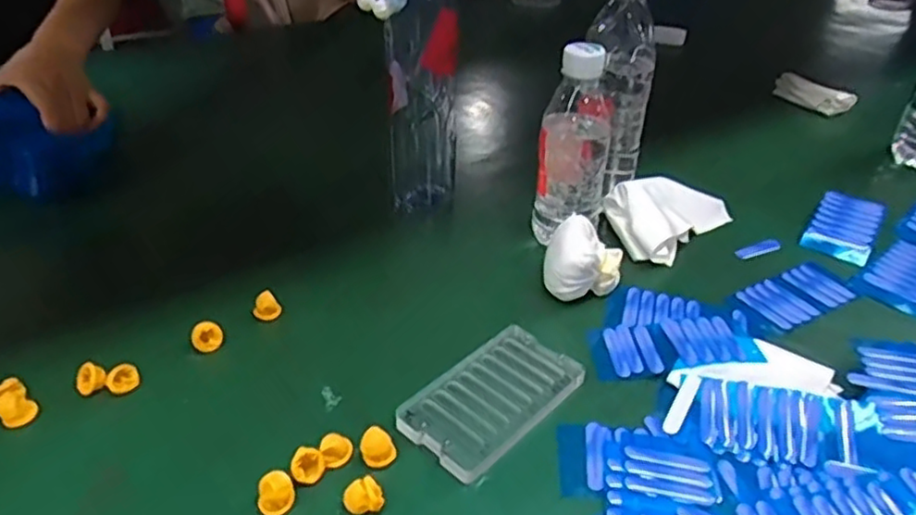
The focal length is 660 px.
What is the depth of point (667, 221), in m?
0.600
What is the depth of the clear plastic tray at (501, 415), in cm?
44.3
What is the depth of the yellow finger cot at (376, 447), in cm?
40.3
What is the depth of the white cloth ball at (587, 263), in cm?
53.6
